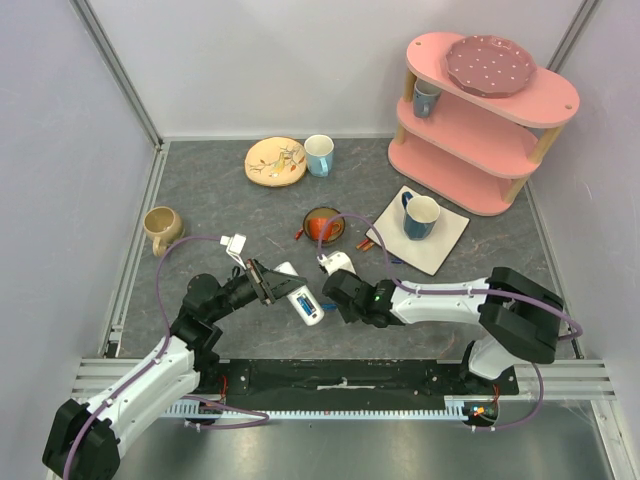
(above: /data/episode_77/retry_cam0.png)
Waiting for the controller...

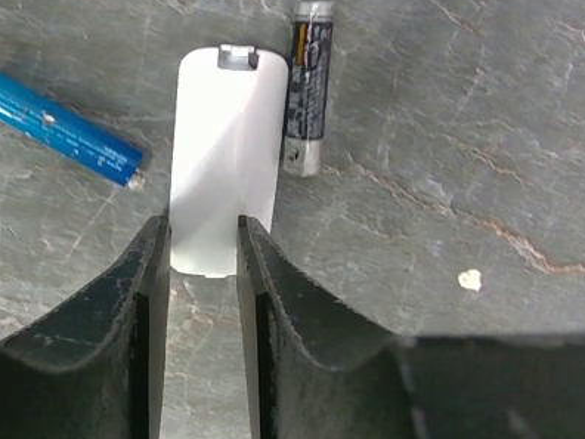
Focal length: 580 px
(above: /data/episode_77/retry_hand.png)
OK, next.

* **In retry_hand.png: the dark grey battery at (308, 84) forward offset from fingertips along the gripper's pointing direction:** 2.5 cm
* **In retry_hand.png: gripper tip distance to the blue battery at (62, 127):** 4.3 cm
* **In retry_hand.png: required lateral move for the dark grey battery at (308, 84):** right
